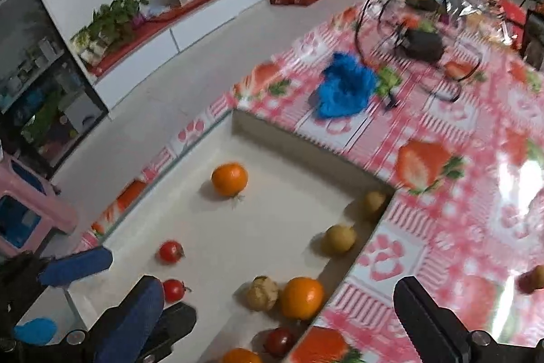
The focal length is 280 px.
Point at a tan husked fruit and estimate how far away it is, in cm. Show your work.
Position in the image: (339, 238)
Endpoints: (325, 235), (354, 244)
Size in the image = √((354 - 325)² + (244 - 235)²) = 30 px
True size ≈ 2.6 cm
Distance from the camera = focal length · true size / size in the image = 280 · 2.6 / 30 = 24.3 cm
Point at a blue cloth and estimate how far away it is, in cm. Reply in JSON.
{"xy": [347, 87], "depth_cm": 34.4}
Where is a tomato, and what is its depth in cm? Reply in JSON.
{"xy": [279, 340], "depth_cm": 19.4}
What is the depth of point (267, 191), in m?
0.284
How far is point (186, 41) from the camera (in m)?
1.443
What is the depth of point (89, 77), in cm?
106.1
